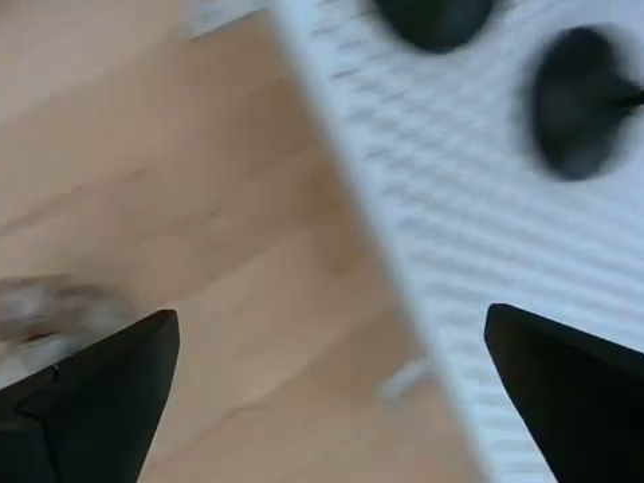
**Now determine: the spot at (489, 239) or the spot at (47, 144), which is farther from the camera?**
spot at (47, 144)

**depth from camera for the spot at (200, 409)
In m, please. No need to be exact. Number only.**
0.29

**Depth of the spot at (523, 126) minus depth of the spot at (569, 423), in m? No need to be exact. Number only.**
0.12

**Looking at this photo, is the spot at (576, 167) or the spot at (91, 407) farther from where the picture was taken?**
spot at (576, 167)

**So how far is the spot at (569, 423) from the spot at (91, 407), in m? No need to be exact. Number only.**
0.08

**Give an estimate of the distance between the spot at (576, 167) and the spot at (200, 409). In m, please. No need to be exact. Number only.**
0.26

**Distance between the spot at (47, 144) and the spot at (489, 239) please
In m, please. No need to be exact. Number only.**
0.24

